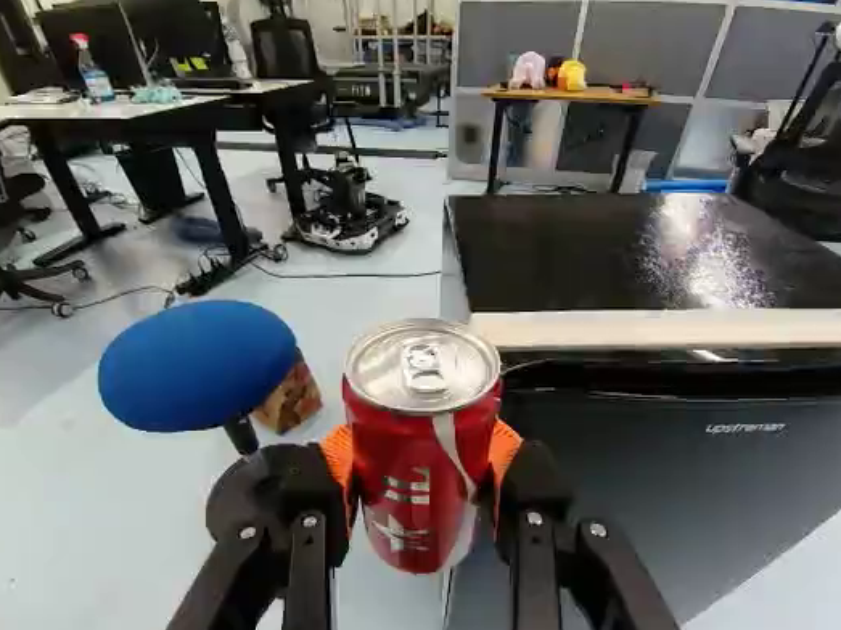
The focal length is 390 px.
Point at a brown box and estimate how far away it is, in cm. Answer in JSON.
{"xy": [291, 400], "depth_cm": 119.2}
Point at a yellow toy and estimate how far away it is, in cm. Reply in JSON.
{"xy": [573, 76], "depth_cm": 231.8}
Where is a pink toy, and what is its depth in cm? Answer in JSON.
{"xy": [528, 69], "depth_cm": 240.9}
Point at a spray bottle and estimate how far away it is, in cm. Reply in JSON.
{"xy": [90, 66], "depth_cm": 144.3}
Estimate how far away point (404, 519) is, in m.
0.153
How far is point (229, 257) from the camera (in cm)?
201.4
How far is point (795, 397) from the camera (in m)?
0.312
